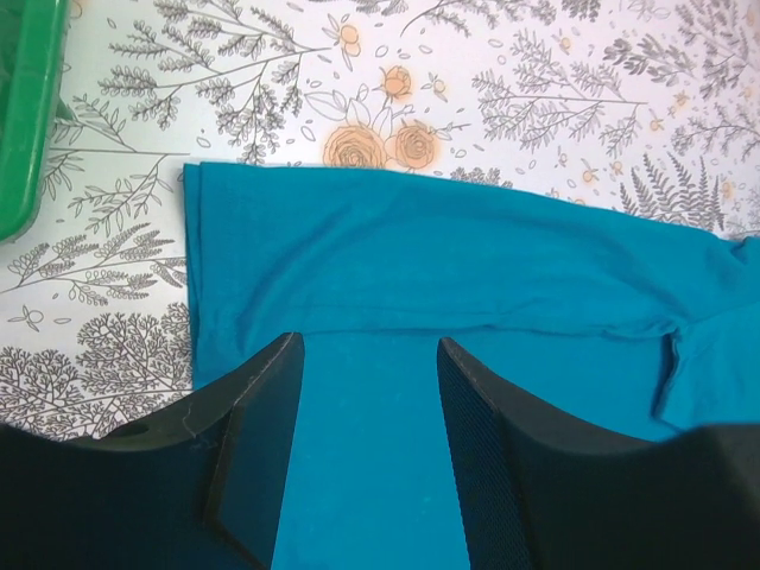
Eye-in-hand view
**Question:** Considering only the image's vertical axis, to reach the teal-blue t-shirt at (621, 317), which way does the green tray at (32, 24) need to move? Return JSON.
**Answer:** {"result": "down"}

**Question:** Compared with the teal-blue t-shirt at (621, 317), which side is the green tray at (32, 24) on in the image, left or right? Return JSON.
**Answer:** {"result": "left"}

**Question:** With respect to the camera, is the green tray at (32, 24) moved farther or closer when it's brought to the teal-blue t-shirt at (621, 317)? Return JSON.
**Answer:** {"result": "farther"}

